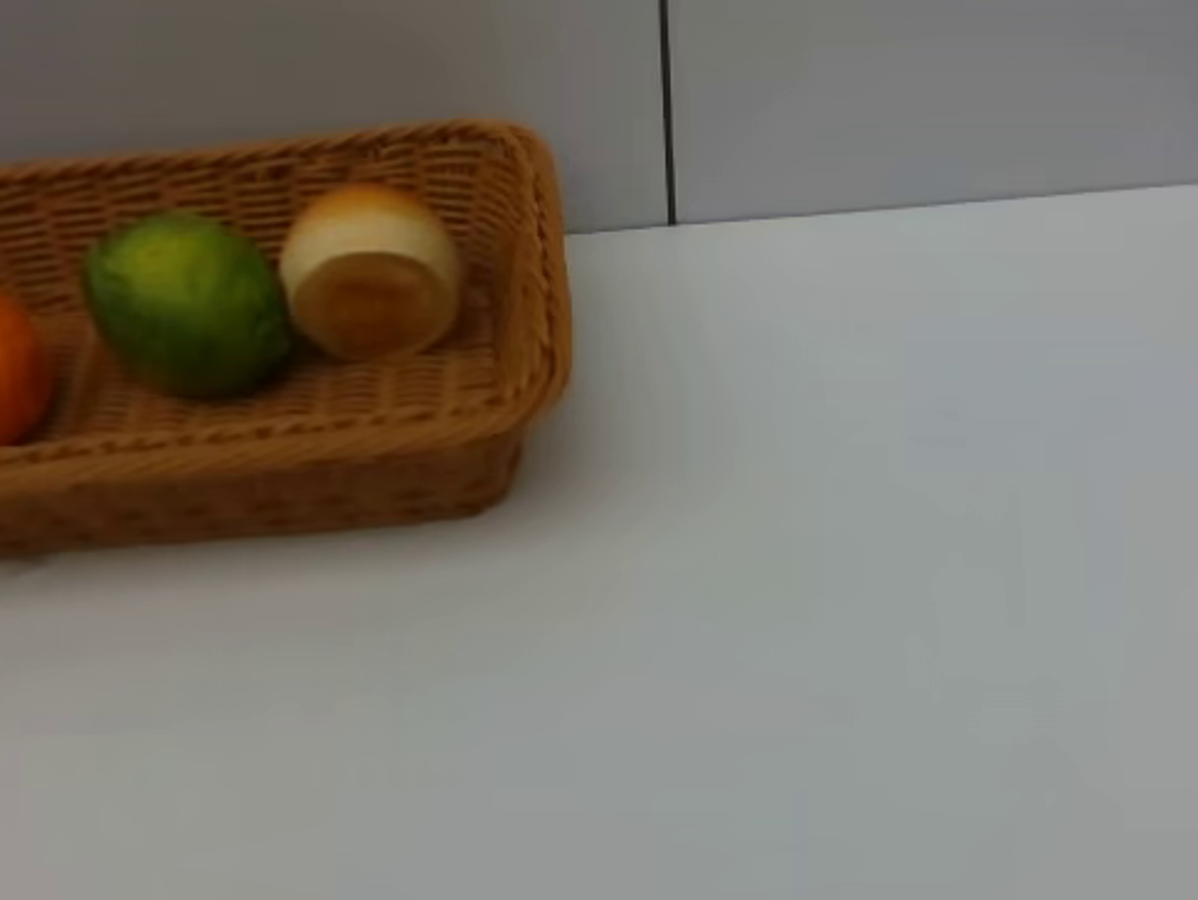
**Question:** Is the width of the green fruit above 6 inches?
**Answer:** no

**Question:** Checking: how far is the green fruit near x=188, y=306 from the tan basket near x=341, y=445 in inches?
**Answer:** 4.5 inches

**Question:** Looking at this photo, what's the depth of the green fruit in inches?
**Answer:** 21.8 inches

